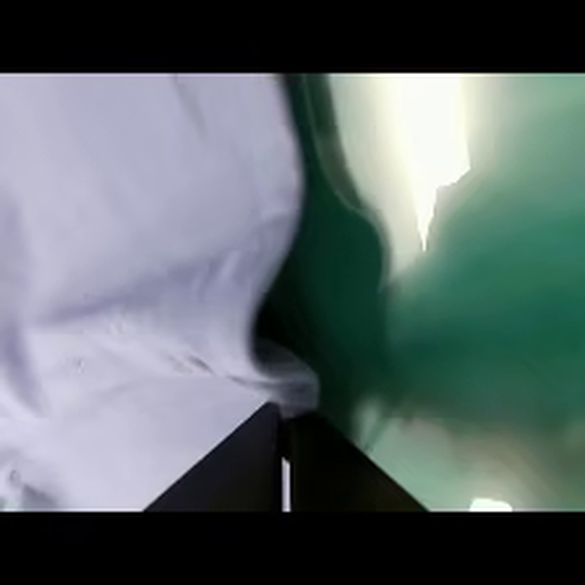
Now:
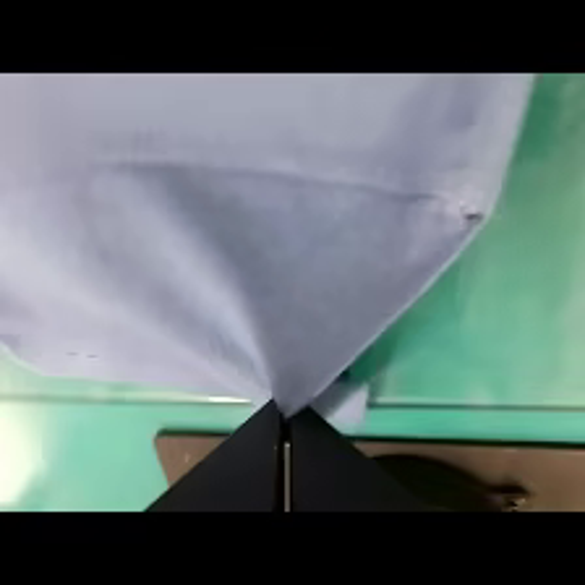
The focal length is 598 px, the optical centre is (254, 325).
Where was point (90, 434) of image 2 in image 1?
out of view
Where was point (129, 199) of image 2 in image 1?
out of view
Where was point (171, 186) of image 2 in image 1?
out of view
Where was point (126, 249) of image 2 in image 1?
out of view
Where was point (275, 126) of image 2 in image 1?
out of view
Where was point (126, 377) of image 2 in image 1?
out of view
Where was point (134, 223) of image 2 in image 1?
out of view
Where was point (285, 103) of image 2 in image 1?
out of view
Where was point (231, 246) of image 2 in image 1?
out of view
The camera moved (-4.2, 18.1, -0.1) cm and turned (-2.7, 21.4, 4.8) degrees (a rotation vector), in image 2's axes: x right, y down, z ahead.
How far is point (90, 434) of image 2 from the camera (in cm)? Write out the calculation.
In image 1: out of view, so can't triangulate
Estimated depth ≈ 33.9 cm
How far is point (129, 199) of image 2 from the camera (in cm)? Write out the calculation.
In image 1: out of view, so can't triangulate
Estimated depth ≈ 26.2 cm
